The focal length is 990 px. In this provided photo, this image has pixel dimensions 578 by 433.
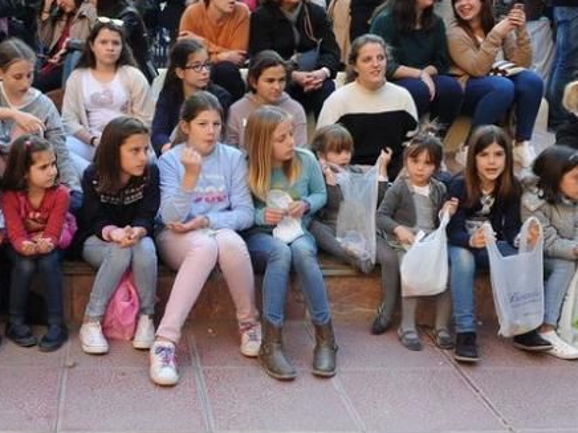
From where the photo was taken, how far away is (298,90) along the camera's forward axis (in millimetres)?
6253

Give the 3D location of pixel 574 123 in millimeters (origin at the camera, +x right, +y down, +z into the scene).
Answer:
(1422, -471, 5187)

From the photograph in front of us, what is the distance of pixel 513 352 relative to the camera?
4.81 meters

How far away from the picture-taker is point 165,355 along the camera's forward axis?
4.27 metres

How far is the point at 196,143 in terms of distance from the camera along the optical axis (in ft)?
15.4

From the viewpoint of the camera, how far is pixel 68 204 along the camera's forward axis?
4.56 meters

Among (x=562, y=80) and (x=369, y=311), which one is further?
(x=562, y=80)

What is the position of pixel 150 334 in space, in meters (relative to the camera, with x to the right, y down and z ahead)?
(-0.64, 0.55, 4.54)

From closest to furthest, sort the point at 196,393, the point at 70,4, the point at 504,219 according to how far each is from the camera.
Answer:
1. the point at 196,393
2. the point at 504,219
3. the point at 70,4

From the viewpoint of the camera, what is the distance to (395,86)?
18.5 ft

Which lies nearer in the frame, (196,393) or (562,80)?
(196,393)

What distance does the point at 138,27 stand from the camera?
6825 millimetres

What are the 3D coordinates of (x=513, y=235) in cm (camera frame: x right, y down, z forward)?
(107, 9, 493)

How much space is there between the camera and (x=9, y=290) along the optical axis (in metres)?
4.57

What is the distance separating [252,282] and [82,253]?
86cm

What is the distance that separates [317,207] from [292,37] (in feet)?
6.31

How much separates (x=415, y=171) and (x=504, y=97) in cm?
169

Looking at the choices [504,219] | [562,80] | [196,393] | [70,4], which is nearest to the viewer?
[196,393]

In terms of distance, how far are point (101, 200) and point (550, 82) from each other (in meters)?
5.21

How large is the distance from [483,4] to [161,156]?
103 inches

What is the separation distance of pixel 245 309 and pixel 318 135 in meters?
1.15

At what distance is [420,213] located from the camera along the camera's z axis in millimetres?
4893

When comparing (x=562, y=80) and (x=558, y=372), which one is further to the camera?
(x=562, y=80)
